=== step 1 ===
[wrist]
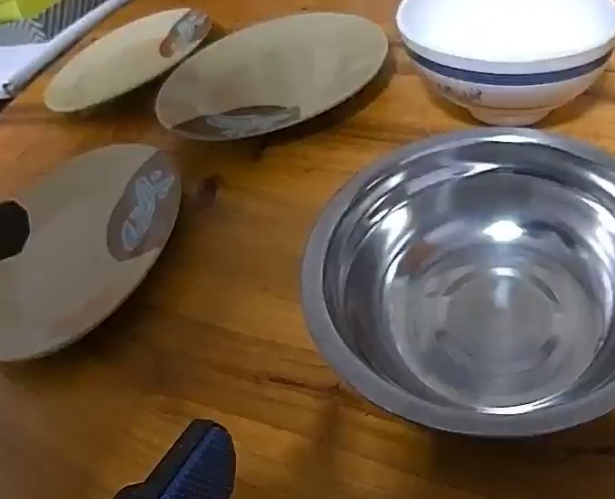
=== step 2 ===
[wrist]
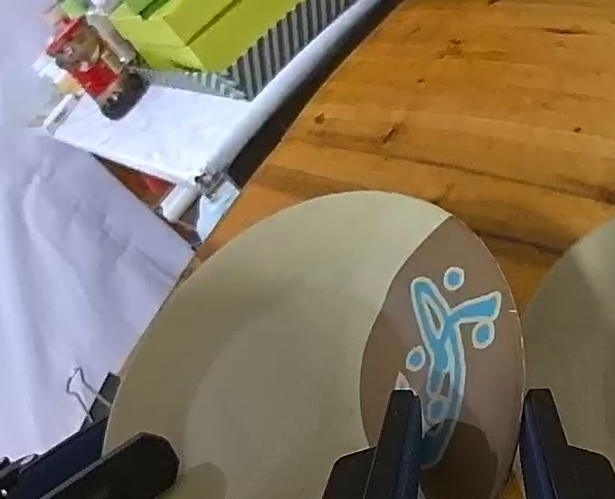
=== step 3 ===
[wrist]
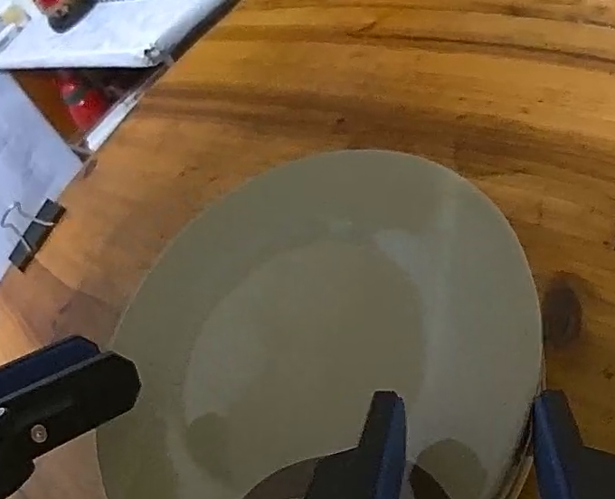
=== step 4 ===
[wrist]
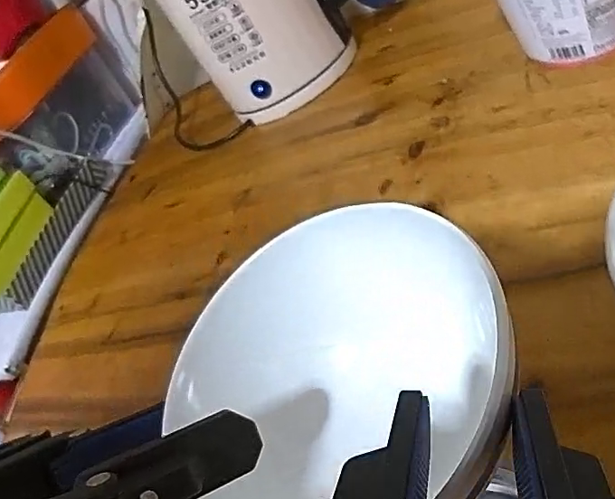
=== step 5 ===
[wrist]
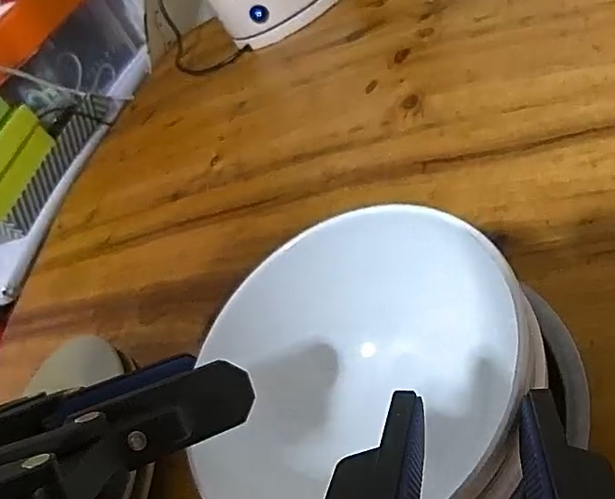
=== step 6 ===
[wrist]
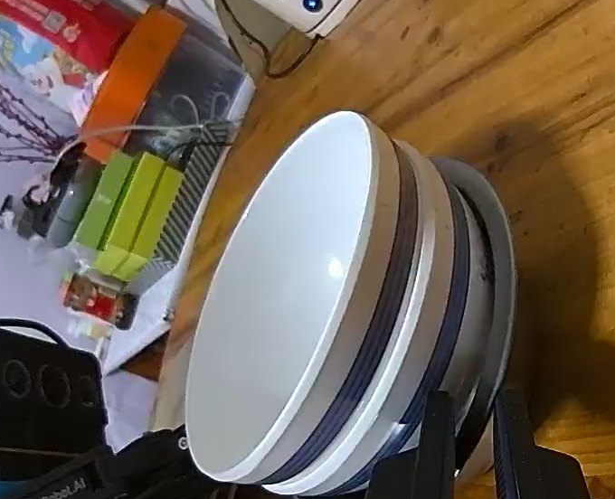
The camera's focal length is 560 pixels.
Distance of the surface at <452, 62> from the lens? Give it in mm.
288
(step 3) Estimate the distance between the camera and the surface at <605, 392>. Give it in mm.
139
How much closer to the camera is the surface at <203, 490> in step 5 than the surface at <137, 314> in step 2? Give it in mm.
1074
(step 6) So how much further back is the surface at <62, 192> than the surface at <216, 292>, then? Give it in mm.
604
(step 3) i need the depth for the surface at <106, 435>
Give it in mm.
176
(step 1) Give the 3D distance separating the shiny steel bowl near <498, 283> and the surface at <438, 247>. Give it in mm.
28
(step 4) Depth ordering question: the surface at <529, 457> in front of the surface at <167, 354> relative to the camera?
Yep.
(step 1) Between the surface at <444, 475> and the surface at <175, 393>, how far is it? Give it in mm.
110
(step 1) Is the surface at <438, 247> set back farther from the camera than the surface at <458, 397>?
Yep.
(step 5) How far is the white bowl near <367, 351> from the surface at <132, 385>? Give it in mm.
83
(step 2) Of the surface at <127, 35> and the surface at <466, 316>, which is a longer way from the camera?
surface at <127, 35>
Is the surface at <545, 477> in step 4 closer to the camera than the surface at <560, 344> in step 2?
Yep.
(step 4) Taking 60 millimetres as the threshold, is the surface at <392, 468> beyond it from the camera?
Yep.
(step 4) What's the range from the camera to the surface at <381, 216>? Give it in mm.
166
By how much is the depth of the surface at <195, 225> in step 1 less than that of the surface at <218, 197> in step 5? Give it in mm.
127
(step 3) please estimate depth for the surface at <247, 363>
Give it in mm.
178
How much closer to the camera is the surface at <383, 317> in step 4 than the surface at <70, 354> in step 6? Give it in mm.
109
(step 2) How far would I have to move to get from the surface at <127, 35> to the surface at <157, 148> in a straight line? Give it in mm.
198
